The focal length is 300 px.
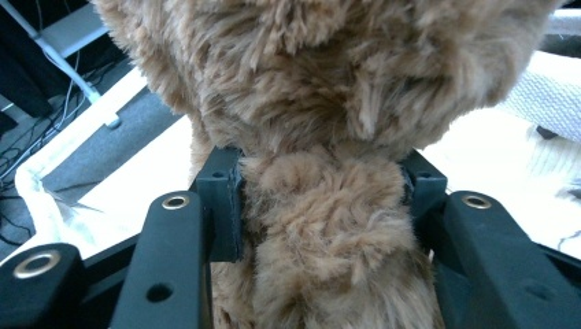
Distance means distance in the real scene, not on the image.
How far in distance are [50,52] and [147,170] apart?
4.918ft

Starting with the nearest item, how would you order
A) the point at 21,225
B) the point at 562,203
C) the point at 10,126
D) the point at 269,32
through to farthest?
1. the point at 269,32
2. the point at 562,203
3. the point at 21,225
4. the point at 10,126

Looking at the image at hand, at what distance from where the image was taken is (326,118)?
0.261 feet

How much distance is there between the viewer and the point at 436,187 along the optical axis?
0.08 m

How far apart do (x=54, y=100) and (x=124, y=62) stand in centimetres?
43.9

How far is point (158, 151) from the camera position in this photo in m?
0.41

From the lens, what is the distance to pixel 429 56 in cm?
6.7

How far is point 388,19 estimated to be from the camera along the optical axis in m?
0.06

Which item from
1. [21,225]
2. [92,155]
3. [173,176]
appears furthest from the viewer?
[92,155]

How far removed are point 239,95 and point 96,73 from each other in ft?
6.80

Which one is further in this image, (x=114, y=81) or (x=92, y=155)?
(x=114, y=81)

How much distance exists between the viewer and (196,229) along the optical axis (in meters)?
0.07

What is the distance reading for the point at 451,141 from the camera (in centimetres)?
32.6

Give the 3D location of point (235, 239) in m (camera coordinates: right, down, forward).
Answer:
(-0.016, 0.021, 0.084)

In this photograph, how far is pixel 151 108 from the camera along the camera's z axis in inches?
59.47

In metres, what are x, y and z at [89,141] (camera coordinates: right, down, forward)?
(-0.991, -0.114, 1.456)

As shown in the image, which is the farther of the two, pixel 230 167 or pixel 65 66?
pixel 65 66

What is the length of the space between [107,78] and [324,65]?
2040 millimetres

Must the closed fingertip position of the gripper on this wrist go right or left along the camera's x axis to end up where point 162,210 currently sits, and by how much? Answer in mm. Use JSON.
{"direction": "left", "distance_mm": 36}

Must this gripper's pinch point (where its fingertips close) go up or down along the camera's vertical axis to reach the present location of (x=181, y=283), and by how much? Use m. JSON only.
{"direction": "down", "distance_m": 0.026}

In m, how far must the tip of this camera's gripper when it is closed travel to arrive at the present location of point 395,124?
0.04

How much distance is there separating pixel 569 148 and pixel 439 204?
320mm

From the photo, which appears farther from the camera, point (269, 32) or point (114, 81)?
point (114, 81)

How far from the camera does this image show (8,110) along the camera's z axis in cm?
159.1

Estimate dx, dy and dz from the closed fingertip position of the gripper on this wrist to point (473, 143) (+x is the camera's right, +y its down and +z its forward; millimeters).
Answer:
(193, -19, 212)

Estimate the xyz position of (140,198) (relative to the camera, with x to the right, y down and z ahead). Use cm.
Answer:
(-18.5, 4.1, 36.5)
